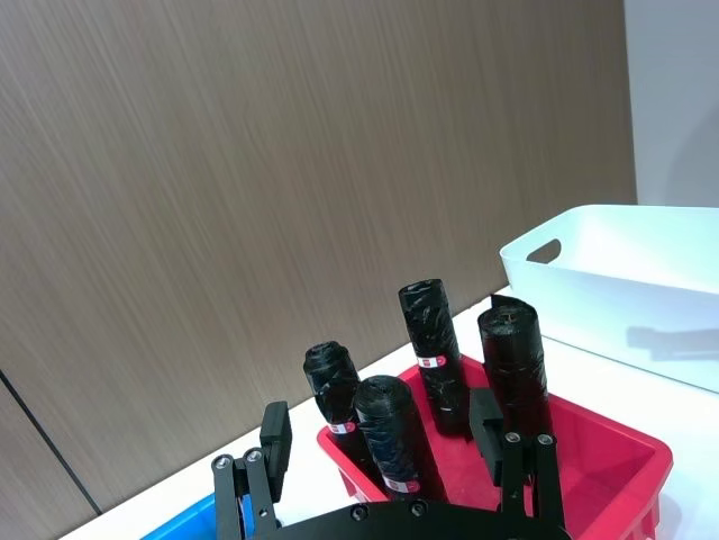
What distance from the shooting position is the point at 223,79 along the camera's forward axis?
495 mm

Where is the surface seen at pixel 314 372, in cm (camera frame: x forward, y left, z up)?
(37.8, 4.1, -9.3)

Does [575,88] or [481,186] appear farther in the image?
[575,88]

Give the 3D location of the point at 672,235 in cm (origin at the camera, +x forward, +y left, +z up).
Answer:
(56.5, -40.1, 3.6)

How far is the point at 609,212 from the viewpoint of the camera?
627mm

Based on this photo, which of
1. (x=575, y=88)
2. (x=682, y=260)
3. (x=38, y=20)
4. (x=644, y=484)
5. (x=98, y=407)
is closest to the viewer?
(x=644, y=484)

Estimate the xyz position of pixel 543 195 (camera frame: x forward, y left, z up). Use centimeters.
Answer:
(74.7, -30.7, 11.6)

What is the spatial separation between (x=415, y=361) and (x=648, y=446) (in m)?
0.340

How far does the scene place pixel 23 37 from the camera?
0.413 metres

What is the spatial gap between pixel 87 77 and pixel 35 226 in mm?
159

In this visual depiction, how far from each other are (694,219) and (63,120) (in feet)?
2.350

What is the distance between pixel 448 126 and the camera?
2.092 feet

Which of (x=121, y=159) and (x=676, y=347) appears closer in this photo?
(x=676, y=347)

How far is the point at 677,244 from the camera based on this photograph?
1.848ft

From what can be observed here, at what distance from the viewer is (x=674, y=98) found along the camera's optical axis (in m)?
0.736

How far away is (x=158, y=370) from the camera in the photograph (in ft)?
1.705

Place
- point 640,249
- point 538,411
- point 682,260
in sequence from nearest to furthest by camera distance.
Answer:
point 538,411 → point 682,260 → point 640,249

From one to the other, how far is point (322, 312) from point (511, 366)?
31.4cm

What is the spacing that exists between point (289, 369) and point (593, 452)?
14.65 inches

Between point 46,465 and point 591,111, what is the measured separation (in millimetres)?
932

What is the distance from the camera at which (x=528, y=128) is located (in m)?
0.706

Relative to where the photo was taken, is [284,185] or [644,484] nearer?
[644,484]

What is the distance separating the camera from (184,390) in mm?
537
